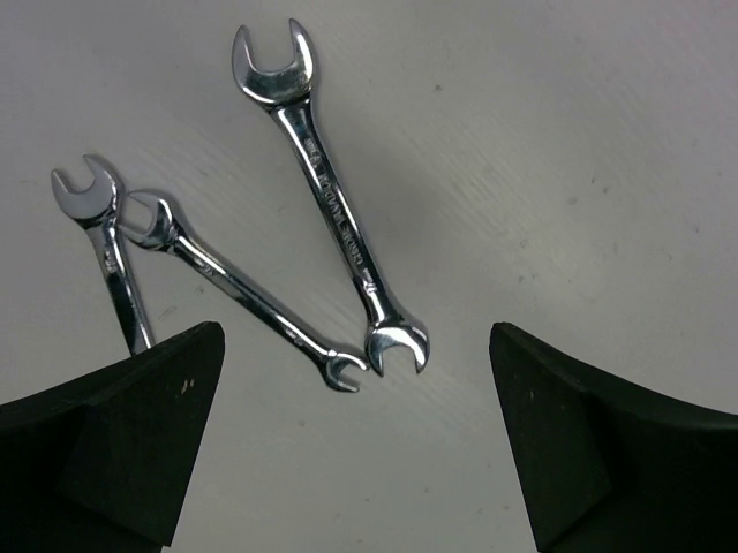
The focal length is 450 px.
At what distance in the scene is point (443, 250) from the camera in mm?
222

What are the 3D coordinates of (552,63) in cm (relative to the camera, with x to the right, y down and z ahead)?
(8.0, -9.7, 19.7)

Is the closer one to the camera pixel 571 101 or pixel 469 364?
pixel 571 101

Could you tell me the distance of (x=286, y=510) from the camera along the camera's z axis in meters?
0.267

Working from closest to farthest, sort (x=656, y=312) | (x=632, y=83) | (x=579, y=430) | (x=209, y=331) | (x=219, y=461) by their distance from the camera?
1. (x=579, y=430)
2. (x=209, y=331)
3. (x=632, y=83)
4. (x=656, y=312)
5. (x=219, y=461)

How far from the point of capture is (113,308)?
230 mm

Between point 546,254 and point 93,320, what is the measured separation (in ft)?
0.765

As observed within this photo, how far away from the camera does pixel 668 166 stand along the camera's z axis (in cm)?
21.0

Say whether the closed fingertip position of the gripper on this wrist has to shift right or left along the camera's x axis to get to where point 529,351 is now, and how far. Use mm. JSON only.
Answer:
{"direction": "right", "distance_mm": 45}

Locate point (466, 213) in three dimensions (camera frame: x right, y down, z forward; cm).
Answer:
(4.5, -3.3, 21.6)

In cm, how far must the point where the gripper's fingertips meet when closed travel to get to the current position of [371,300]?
7.8

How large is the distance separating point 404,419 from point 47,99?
0.233 metres

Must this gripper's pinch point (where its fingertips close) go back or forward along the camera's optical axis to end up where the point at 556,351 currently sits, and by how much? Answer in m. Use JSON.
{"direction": "back", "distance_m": 0.038}

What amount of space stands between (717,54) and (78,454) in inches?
10.58

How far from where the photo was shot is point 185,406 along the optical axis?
0.390 ft

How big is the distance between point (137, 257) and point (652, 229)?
0.833 feet

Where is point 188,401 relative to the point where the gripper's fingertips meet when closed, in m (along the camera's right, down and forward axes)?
(-0.044, 0.016, -0.028)

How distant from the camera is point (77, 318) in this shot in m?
0.231

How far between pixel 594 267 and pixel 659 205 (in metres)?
0.041

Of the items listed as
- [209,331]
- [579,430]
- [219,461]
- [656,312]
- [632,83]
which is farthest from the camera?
[219,461]

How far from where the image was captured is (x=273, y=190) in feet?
0.699

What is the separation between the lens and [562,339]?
23.5 cm

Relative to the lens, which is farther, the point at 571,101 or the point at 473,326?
the point at 473,326

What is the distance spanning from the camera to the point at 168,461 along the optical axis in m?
0.110

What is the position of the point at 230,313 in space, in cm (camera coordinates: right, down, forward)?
(-7.3, 1.6, 23.1)

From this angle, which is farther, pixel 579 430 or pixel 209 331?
pixel 209 331

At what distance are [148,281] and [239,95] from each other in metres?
0.102
